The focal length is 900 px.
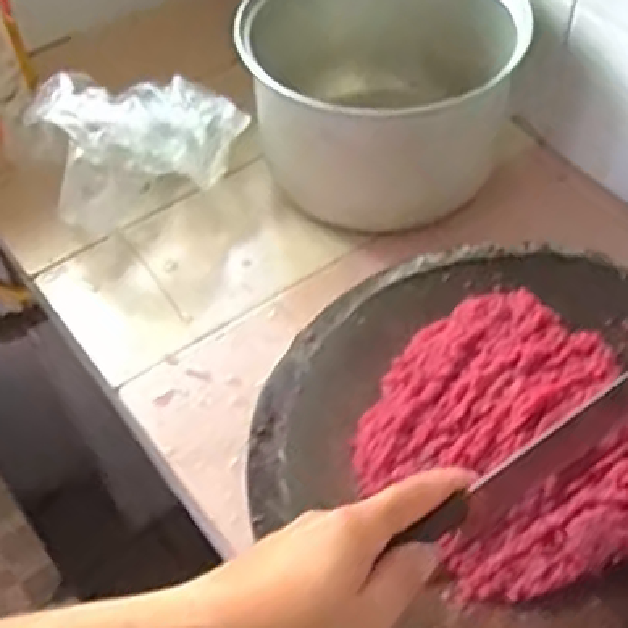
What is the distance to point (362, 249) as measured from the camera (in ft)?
2.583

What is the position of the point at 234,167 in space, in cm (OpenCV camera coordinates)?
(-7.5, -13.8, 85.4)

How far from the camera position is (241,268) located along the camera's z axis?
2.550 ft

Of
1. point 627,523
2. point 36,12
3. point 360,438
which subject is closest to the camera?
point 627,523

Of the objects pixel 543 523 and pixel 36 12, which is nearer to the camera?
pixel 543 523

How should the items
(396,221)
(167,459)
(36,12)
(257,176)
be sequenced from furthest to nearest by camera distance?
(36,12)
(257,176)
(396,221)
(167,459)

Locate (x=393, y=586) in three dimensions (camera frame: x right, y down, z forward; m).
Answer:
(0.036, 0.124, 0.405)

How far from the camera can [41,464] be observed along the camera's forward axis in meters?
1.427

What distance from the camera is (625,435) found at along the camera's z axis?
1.904 ft

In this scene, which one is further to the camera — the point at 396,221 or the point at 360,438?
the point at 396,221

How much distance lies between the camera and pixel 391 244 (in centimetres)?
79.8

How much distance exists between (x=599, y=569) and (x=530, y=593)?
0.146 feet

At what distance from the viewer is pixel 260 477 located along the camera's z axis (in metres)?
0.587

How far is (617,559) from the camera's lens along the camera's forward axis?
0.537 meters

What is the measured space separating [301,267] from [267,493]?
0.258m

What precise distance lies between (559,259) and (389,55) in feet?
0.985

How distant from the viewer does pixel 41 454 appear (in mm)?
1415

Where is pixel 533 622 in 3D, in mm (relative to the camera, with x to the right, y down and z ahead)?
(128, 180, 521)

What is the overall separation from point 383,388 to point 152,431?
0.184m

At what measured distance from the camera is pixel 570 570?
1.751 feet

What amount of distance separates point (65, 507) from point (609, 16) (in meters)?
1.148

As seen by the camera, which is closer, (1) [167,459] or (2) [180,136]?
(1) [167,459]

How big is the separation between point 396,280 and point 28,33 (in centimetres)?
64.2
